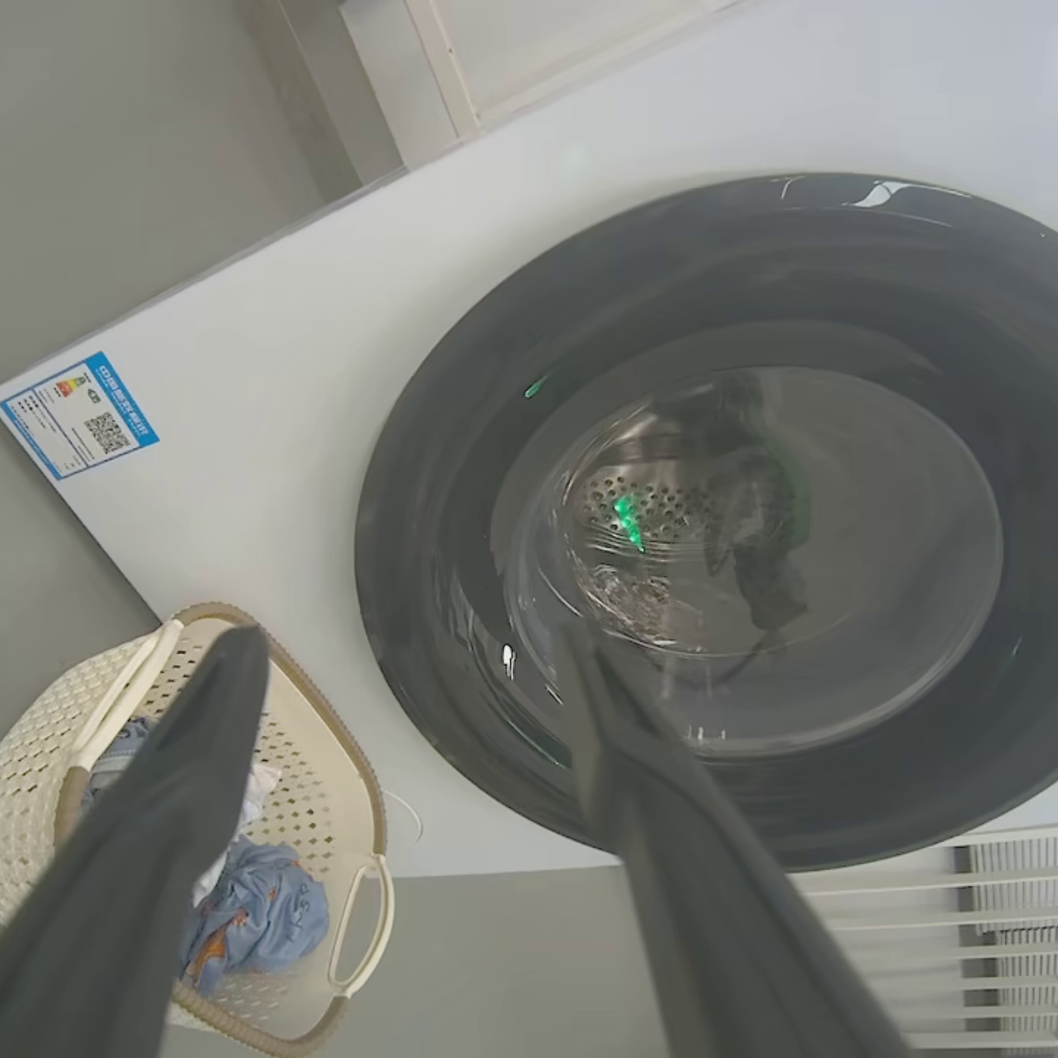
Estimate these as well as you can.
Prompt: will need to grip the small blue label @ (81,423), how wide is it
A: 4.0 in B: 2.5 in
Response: B

